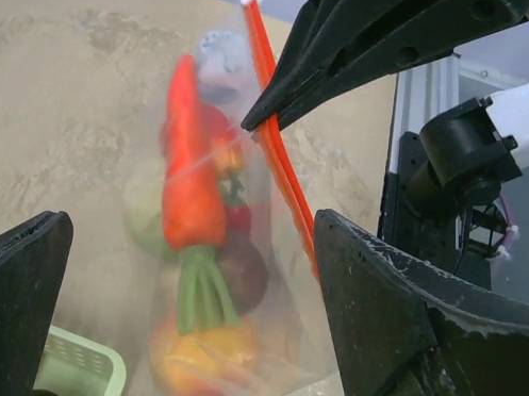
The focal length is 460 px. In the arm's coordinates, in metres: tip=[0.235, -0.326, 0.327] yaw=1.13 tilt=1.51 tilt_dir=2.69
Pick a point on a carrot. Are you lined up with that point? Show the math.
Carrot: pixel (192, 198)
Spot straight below the gripper: (157, 394)
Error right in the image ≈ 0.008 m
Error up in the image ≈ 0.069 m
Image right, in the arm's axes = (cos(yaw), sin(yaw)) = (cos(1.13), sin(1.13)) = (0.427, 0.904)
Image up, in the arm's axes = (-sin(yaw), cos(yaw)) = (-0.904, 0.427)
Move = error right × image right + error up × image up = 0.008 × (0.427, 0.904) + 0.069 × (-0.904, 0.427) = (-0.059, 0.037) m
Target = tip + move = (0.235, -0.326) + (-0.059, 0.037) = (0.176, -0.289) m
Distance to move = √((-0.059)² + 0.037²) = 0.070 m
Lined up (within 0.02 m)? 0.070 ≥ 0.02, so no
